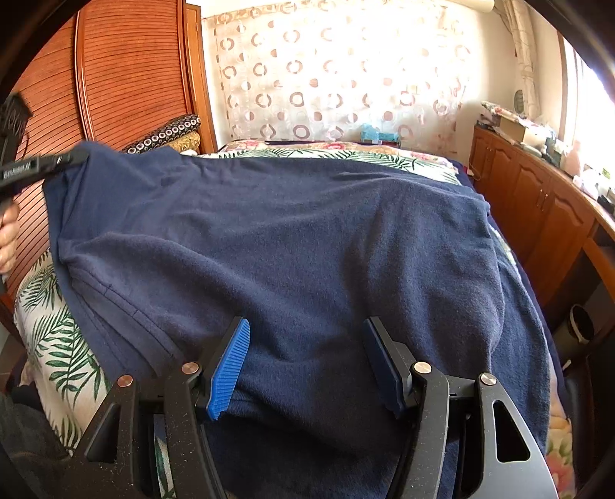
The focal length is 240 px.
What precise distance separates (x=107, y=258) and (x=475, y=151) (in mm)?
2319

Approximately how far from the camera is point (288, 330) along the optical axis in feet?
0.423

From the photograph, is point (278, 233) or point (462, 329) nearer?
point (462, 329)

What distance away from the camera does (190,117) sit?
0.446 metres

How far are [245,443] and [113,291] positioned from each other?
0.159 m

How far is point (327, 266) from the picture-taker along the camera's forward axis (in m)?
0.164

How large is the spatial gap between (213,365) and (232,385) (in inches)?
0.59

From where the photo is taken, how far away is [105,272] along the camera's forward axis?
0.540 feet

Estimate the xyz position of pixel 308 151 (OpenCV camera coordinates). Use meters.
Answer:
(0.004, -0.198, 0.393)

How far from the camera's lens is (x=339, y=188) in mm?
250

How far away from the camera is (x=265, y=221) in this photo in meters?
0.211

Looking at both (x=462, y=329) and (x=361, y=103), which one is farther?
(x=361, y=103)

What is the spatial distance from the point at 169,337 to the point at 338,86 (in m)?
2.124

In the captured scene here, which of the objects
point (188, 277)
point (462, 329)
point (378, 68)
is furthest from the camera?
point (378, 68)

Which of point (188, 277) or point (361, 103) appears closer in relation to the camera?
point (188, 277)

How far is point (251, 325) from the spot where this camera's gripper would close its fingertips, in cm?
3.3

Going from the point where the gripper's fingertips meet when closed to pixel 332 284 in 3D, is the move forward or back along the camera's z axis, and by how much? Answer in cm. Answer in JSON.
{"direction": "forward", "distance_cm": 2.2}

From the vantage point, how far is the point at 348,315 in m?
0.134

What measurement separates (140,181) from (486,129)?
2.197 m

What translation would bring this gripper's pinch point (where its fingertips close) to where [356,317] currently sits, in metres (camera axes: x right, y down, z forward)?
(0.028, -0.004, 0.004)

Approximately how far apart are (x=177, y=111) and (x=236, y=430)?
4.866 ft

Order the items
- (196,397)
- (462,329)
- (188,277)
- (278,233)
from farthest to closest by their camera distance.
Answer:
(278,233) → (188,277) → (462,329) → (196,397)

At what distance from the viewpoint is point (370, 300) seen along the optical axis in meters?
0.136

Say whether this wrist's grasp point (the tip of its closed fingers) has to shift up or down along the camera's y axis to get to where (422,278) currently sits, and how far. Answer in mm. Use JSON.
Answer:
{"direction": "up", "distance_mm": 26}

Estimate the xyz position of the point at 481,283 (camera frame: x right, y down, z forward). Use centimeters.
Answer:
(10.8, 1.4, 11.7)

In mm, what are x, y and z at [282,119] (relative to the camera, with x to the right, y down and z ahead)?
(-218, -1294, 1882)

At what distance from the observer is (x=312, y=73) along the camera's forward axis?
1.532 meters
